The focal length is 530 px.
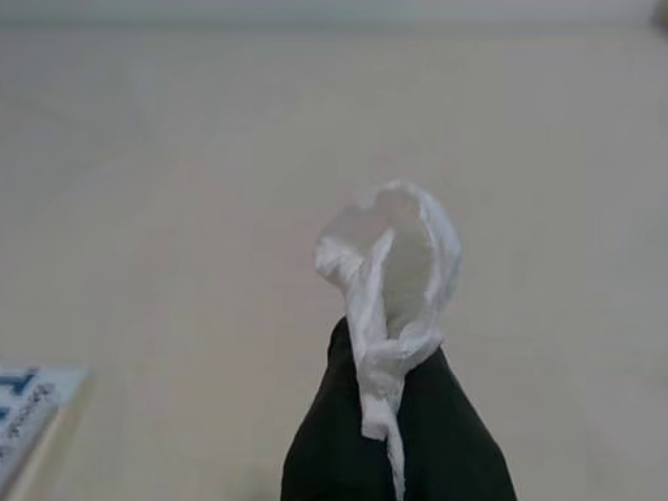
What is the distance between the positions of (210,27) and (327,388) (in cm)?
90.0

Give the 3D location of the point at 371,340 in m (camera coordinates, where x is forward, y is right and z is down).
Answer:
(0.069, 0.005, 0.012)

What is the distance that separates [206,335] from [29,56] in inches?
25.63

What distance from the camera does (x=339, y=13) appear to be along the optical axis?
0.860 metres

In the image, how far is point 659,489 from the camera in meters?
0.301

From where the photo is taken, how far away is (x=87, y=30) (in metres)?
0.859

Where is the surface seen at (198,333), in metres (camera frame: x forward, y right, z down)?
(0.395, -0.101, 0.063)

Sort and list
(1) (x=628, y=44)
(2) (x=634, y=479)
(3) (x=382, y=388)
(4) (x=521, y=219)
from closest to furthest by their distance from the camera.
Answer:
(3) (x=382, y=388), (2) (x=634, y=479), (4) (x=521, y=219), (1) (x=628, y=44)

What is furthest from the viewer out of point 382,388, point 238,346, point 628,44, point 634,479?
point 628,44

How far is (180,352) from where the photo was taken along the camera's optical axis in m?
0.382

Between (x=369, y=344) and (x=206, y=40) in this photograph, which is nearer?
(x=369, y=344)

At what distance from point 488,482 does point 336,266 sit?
0.040m

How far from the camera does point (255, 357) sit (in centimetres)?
37.8

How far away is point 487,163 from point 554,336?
0.230 meters

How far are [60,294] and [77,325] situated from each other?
1.58 inches

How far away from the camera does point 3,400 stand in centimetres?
34.0

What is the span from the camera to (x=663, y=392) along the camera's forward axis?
348mm

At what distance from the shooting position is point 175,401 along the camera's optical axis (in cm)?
35.3

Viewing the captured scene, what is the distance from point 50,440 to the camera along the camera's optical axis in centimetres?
32.6

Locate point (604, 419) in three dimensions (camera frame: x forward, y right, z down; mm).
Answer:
(335, 174, 109)

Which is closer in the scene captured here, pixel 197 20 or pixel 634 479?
pixel 634 479

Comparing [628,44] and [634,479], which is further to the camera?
[628,44]

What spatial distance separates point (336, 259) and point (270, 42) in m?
0.813
